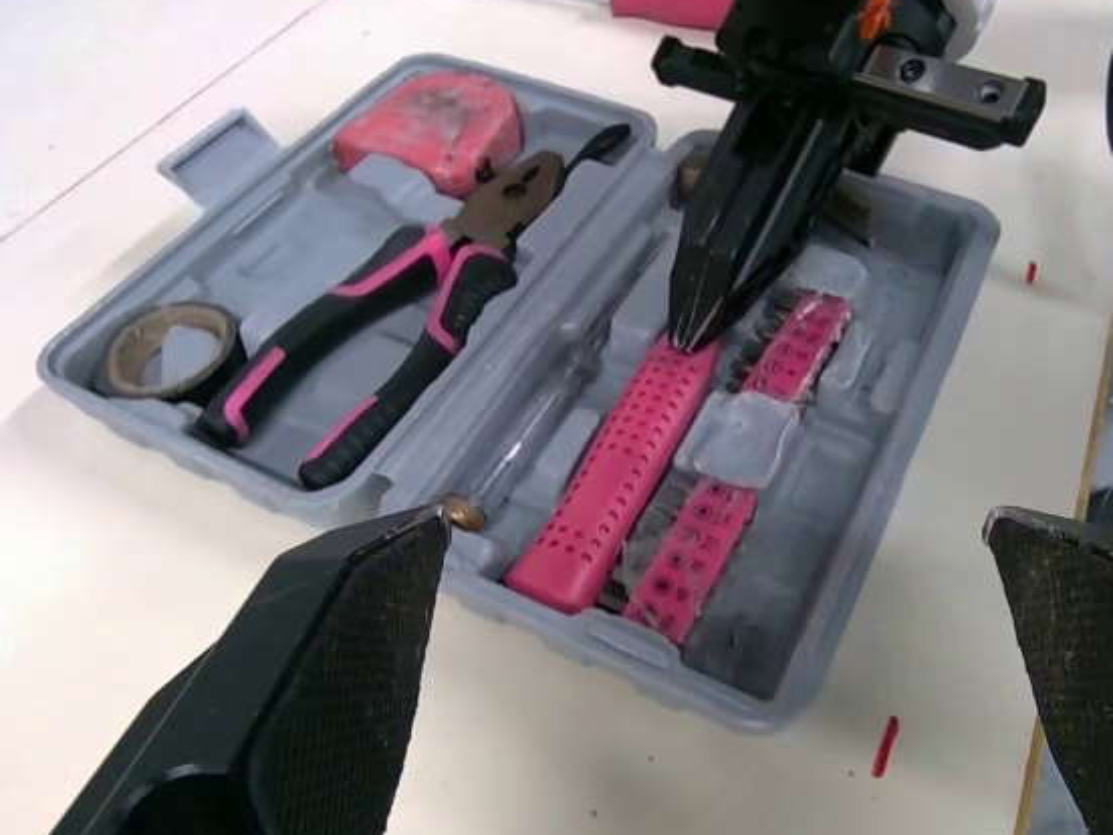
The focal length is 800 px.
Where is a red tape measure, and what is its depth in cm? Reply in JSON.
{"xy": [430, 128], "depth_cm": 30.0}
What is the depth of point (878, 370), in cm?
24.2
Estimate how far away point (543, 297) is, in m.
0.252
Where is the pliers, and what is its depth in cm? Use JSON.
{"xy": [468, 289], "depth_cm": 25.5}
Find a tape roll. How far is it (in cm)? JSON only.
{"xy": [164, 349], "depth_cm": 25.2}
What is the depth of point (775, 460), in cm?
21.5
